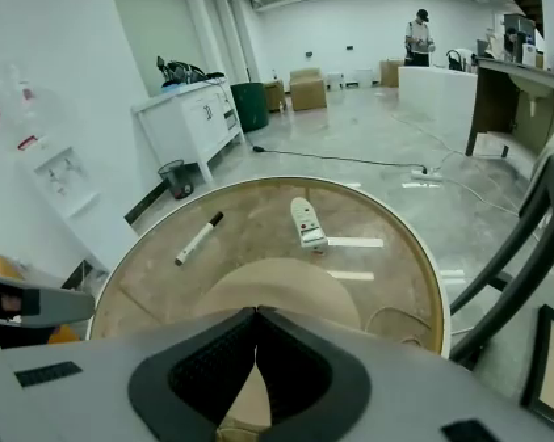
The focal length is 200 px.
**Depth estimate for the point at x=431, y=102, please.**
188 centimeters

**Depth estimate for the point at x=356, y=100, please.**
317 centimeters

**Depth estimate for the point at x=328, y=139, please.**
186 centimeters

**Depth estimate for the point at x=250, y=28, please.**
320 centimeters

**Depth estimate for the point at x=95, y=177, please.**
104 centimeters

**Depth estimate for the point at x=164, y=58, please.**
163 centimeters

